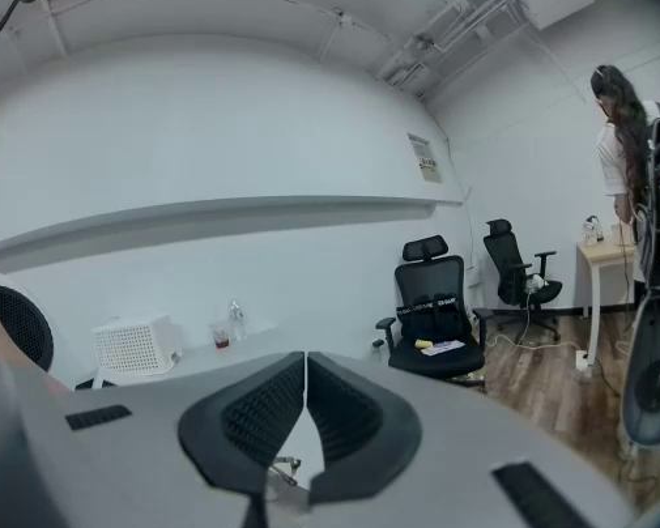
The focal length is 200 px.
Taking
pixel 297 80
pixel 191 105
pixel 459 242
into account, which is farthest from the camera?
pixel 459 242

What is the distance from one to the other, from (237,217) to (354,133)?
1.121 metres

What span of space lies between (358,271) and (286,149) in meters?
0.943

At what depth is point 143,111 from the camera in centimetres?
63.5

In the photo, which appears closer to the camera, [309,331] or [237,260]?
[237,260]

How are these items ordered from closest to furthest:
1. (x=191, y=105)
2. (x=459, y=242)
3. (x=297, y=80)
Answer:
1. (x=191, y=105)
2. (x=297, y=80)
3. (x=459, y=242)

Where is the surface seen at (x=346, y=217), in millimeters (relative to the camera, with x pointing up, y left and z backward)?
(336, -127, -1416)

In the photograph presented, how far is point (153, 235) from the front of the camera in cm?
77.9

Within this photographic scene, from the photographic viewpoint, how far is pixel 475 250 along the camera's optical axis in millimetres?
2294

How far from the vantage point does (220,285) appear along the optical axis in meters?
0.947

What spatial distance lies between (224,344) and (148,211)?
0.762 metres

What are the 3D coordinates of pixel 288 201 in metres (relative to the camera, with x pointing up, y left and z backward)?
(0.374, 0.246, -1.131)

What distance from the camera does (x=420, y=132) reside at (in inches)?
78.01

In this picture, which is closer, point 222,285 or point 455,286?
point 222,285

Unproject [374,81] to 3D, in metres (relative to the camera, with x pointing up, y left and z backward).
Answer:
(2.050, -0.568, -1.745)

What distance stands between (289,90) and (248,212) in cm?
100.2

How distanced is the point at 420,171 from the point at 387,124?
0.558 metres

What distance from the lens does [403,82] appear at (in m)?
1.925

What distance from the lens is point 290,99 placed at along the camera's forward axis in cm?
113.5

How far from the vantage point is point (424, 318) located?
4.007ft

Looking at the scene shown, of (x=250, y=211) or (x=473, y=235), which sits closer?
(x=250, y=211)

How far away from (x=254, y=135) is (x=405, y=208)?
1.430 metres

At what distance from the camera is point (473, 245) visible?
2.293 meters
